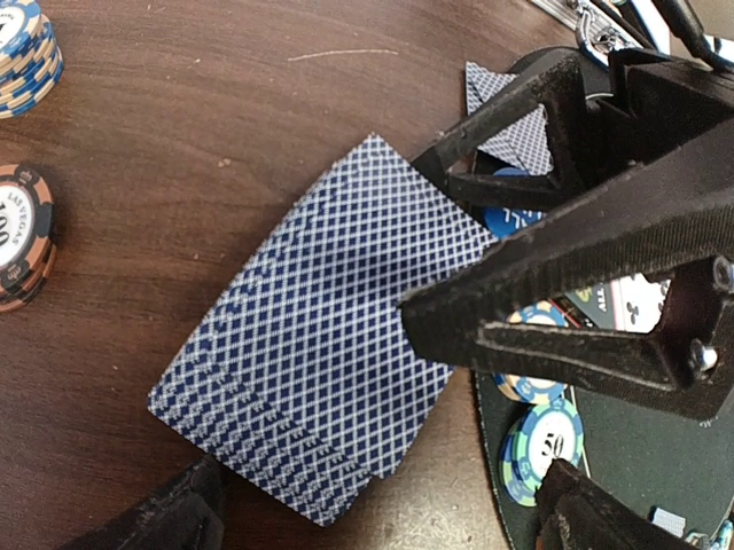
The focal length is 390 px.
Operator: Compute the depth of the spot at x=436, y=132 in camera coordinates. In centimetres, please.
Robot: It's about 15.8 cm away.
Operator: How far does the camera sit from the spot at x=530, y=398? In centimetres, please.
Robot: Approximately 13.0 cm.
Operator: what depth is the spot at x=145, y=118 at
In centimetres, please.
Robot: About 11.0 cm from the camera.
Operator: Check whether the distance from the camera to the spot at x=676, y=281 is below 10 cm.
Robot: yes
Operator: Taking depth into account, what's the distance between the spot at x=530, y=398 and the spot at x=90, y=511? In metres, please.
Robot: Around 0.151 m.
